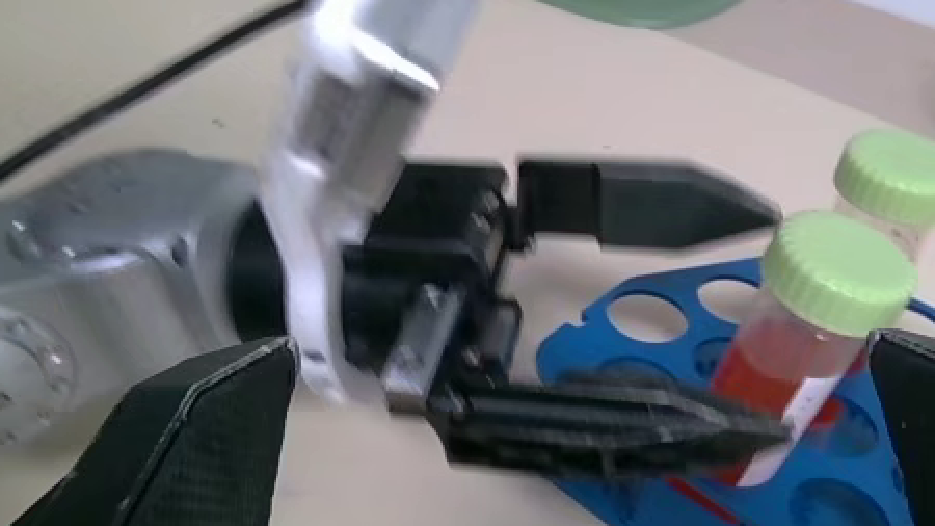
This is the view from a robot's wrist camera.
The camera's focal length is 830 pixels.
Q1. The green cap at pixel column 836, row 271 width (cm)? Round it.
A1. About 3 cm.

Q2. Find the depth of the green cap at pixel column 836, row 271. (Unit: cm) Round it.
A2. About 18 cm.

